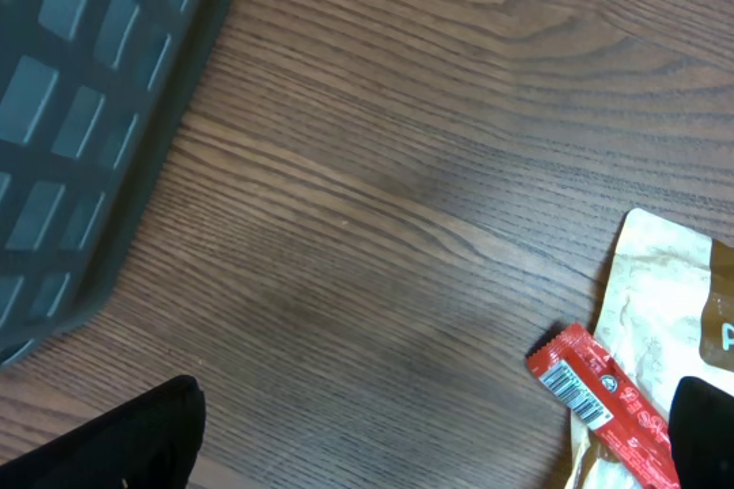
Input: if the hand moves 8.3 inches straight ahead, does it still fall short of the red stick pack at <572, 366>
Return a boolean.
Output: false
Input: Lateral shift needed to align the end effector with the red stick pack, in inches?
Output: 2.6 inches to the right, roughly.
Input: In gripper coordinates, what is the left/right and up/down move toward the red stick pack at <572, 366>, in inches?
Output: The in-plane displacement from the gripper axis to the red stick pack at <572, 366> amounts to 2.6 inches to the right and 2.7 inches down.
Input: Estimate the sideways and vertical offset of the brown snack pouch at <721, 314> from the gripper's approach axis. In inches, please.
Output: It's 5.3 inches to the right and 1.7 inches down in the gripper's frame.
